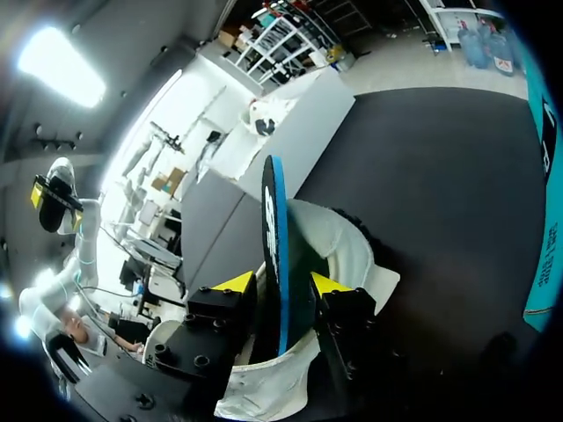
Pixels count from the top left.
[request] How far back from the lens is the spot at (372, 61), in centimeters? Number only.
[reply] 191.4
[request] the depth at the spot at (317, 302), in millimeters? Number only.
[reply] 88
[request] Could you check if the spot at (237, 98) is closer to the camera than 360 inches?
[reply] yes
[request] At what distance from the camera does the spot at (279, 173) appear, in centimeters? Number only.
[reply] 9.9
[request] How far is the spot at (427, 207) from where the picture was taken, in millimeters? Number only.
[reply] 147
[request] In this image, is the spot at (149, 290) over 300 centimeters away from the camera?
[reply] no
